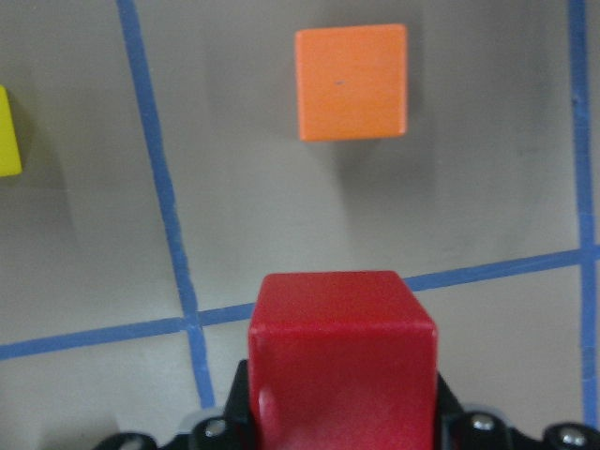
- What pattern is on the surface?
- A grid of blue lines
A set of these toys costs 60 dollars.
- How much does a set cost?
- A set costs 60 dollars.
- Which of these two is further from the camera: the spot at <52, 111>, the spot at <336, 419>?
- the spot at <52, 111>
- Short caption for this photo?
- Gripper with colorful blocks
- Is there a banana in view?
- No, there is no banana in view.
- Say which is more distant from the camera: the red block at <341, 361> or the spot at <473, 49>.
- the spot at <473, 49>
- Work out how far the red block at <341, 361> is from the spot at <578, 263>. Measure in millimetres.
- 222 mm
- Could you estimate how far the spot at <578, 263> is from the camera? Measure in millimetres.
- 267 mm
